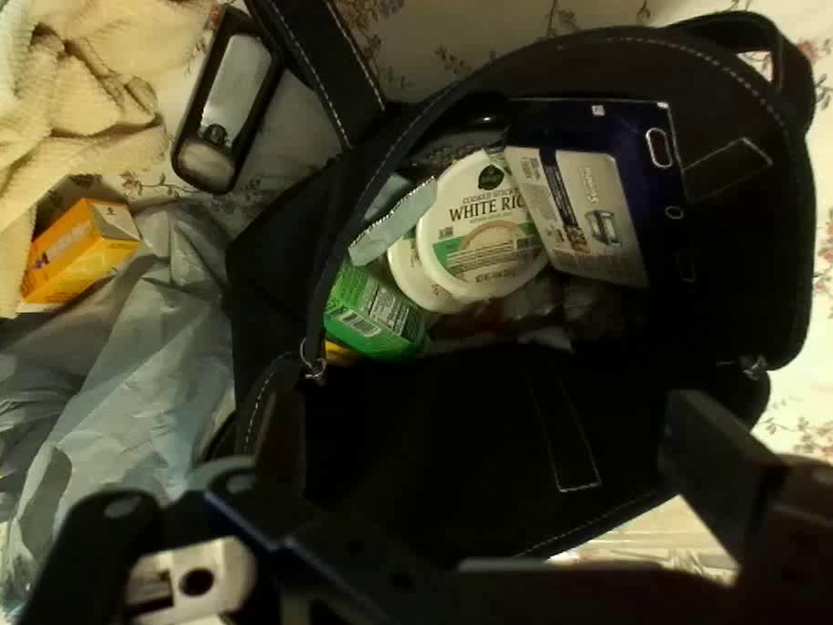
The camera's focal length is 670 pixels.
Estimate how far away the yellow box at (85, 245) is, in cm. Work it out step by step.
Real span ~ 12.8 cm
Edges: (21, 301), (128, 208)
Span in pixels = sqrt((128 - 21)**2 + (301 - 208)**2) = 142 px
Distance = focal length * real span / span in pixels = 670 * 12.8 / 142 = 60.4 cm
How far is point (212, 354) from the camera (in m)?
0.57
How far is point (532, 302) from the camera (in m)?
0.59
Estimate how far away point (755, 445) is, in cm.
12.9
